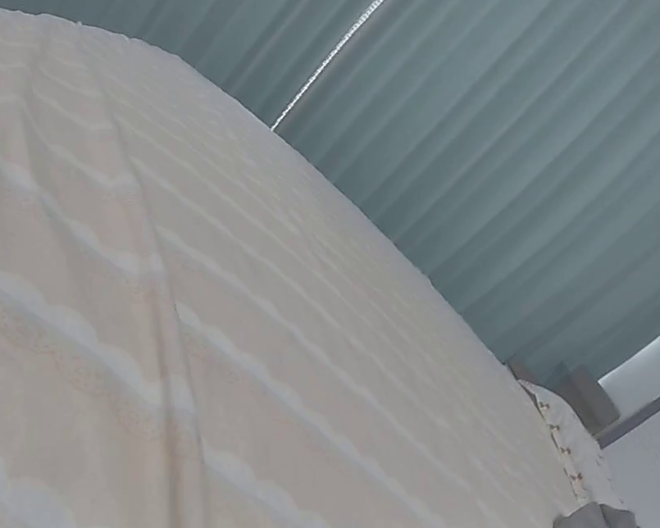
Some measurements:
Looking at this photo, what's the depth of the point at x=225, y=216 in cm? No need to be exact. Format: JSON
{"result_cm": 39}
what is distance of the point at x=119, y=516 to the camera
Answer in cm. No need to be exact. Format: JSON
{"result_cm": 11}
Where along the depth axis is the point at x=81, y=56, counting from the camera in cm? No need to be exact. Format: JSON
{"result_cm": 48}
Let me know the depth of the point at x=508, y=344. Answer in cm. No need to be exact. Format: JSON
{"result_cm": 168}
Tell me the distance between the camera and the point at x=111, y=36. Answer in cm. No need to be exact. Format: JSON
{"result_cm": 72}
